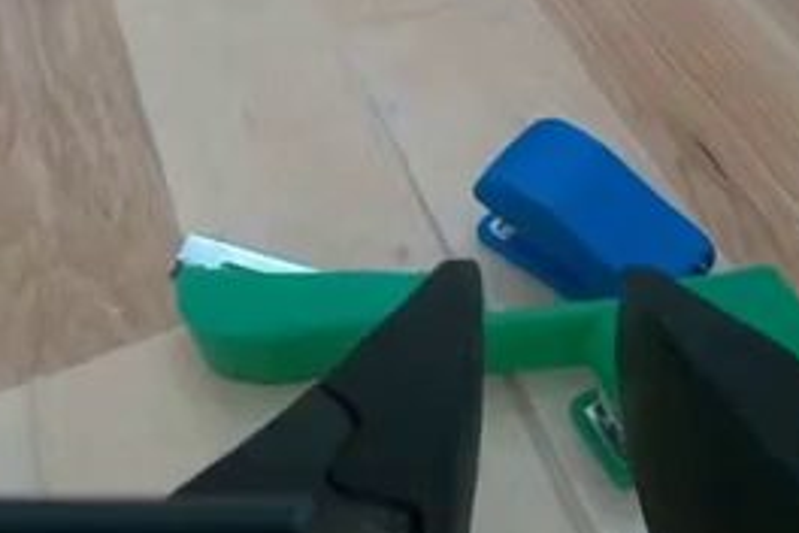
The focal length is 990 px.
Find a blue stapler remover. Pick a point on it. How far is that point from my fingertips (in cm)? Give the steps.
Where the fingertips would meet: pixel (556, 302), depth: about 10.9 cm
Blue stapler remover: pixel (582, 222), depth: about 15.7 cm
Forward = object depth - fingertip depth = 15.7 - 10.9 = 4.8 cm
Right of the fingertips: about 0.9 cm
Down from the fingertips: about -0.4 cm
Total distance = sqrt(forward^2 + right^2 + down^2) = sqrt(4.8^2 + 0.9^2 + (-0.4)^2) = 4.9 cm
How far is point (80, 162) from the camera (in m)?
0.19
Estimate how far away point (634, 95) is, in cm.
20.1
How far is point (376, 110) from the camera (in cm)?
20.1
